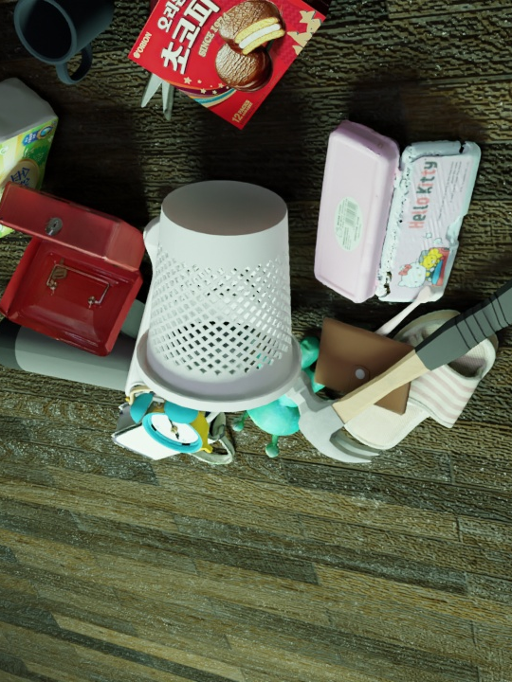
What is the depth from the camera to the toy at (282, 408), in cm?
112.6
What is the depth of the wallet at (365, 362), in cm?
101.4
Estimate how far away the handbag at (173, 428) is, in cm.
128.3
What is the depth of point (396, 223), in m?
0.852
